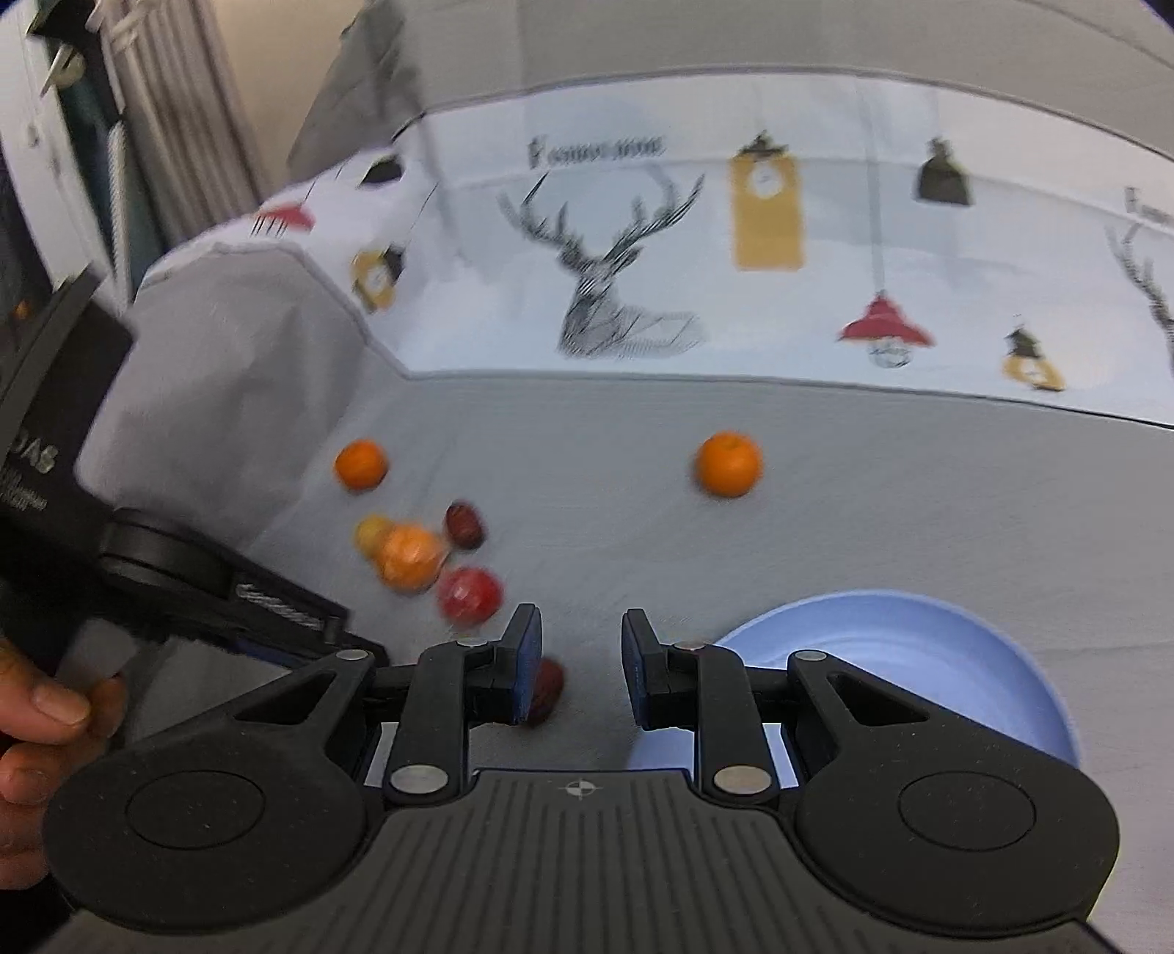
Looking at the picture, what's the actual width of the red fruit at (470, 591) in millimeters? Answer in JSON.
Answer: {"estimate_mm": 34}
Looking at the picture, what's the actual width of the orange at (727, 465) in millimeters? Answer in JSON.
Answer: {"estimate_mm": 40}
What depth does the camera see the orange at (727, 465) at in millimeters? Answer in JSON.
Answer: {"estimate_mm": 307}
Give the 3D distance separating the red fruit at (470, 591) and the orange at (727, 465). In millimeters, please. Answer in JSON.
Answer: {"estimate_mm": 158}
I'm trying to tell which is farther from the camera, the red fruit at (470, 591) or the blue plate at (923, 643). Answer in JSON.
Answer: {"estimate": "red fruit"}
